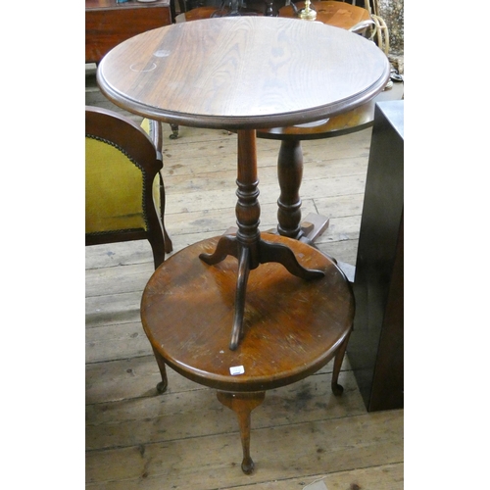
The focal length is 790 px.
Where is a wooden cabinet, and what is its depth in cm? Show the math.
Position in the image: (382, 266)
Opposite edges: (376, 410), (388, 101)
Apparent span = sqrt((388 - 376)^2 + (410 - 101)^2) = 309 px
Real span ≈ 87.3 cm
Depth = focal length * real span / apparent span = 790 * 87.3 / 309 = 223.2 cm
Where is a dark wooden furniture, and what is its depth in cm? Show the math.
Position in the image: (244, 99)
Opposite edges: (197, 23), (320, 272)
Apparent span = sqrt((320 - 197)^2 + (272 - 23)^2) = 278 px
Real span ≈ 66.8 cm
Depth = focal length * real span / apparent span = 790 * 66.8 / 278 = 189.8 cm
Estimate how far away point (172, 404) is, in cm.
241.7
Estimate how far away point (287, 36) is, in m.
2.077
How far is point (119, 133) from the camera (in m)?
2.222
